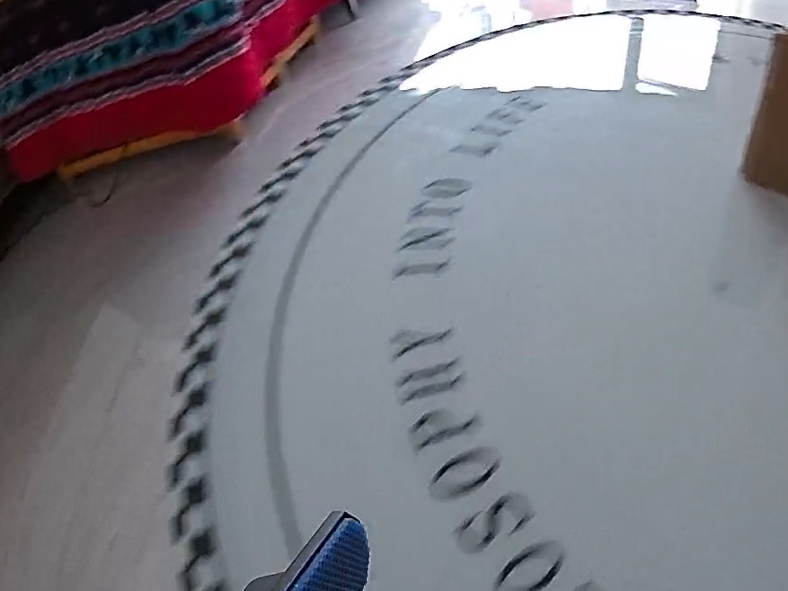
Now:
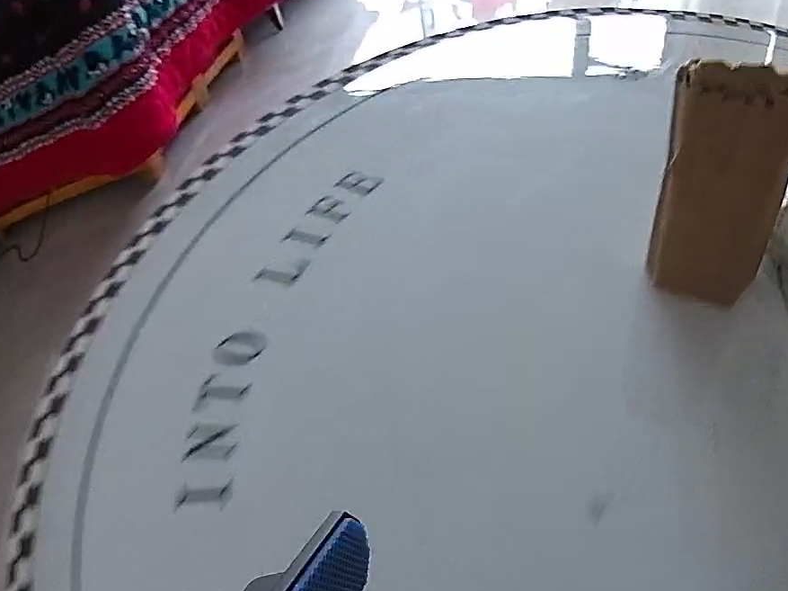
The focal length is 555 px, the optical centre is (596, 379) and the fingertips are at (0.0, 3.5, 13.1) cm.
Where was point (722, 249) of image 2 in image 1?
out of view
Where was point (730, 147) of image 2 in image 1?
out of view
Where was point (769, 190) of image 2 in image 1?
out of view
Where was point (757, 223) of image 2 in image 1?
out of view
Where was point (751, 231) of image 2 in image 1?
out of view
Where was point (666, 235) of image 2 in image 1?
[756, 145]
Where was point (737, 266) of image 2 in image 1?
out of view
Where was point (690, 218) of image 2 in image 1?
[769, 136]
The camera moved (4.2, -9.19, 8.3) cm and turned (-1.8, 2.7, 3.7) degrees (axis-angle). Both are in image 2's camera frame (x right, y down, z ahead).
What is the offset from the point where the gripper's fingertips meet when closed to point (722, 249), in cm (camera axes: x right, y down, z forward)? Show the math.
Match in image 1: out of view, so can't triangulate
Depth ≈ 19.4 cm
Right of the camera ≈ 4.6 cm
Down from the camera ≈ -4.7 cm
Offset = (right, down, depth) − fingertips = (4.6, -4.7, 19.4) − (0.0, 3.5, 13.1) = (4.6, -8.2, 6.3) cm
Between the fingers? no
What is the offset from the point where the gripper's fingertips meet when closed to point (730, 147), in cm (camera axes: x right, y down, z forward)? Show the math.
Match in image 1: out of view, so can't triangulate
Depth ≈ 15.9 cm
Right of the camera ≈ 4.2 cm
Down from the camera ≈ -7.2 cm
Offset = (right, down, depth) − fingertips = (4.2, -7.2, 15.9) − (0.0, 3.5, 13.1) = (4.2, -10.7, 2.8) cm
Between the fingers? no
